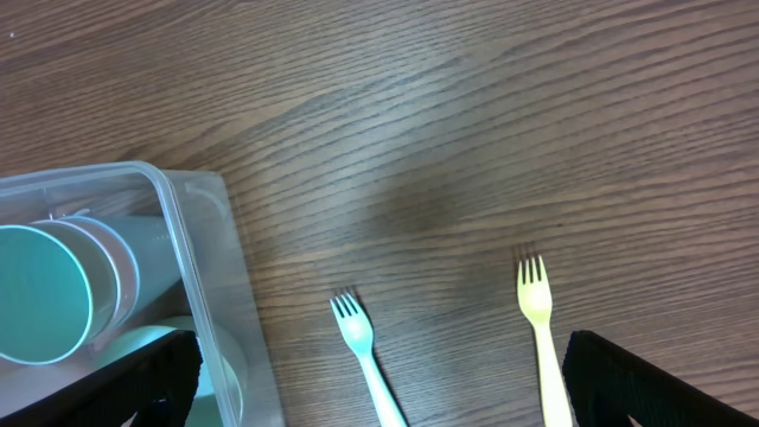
[request] The light-blue cup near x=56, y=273 sits toward which compass direction, east or west, if this photo was taken with the camera level and looking north?
[reply] west
[request] If the goal is to get the light-blue cup farther from the photo's vertical midline, should I tap its left or right side?
[reply] right
